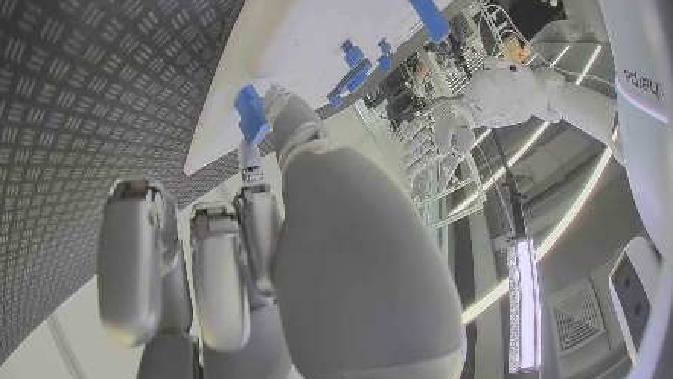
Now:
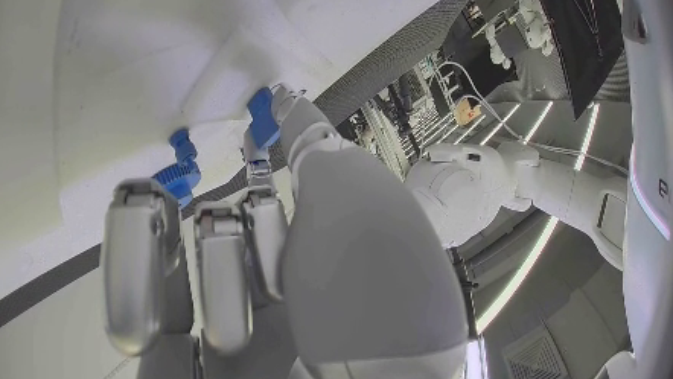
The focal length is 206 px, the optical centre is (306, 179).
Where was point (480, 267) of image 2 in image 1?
[531, 213]
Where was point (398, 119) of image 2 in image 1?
[454, 52]
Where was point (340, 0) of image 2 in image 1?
out of view
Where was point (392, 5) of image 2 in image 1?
out of view
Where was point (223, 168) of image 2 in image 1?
hidden
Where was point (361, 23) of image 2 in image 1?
out of view
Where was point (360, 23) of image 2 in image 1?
out of view
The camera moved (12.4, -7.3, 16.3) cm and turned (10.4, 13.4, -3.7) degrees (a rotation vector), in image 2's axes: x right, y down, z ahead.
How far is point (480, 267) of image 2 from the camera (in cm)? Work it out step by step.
Same point in image 1: (531, 213)
Lens distortion: too large to triangulate
Depth by eye ≈ 251.0 cm
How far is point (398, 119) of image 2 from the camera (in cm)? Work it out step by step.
Same point in image 1: (454, 52)
Lens distortion: too large to triangulate
Depth by eye ≈ 69.4 cm
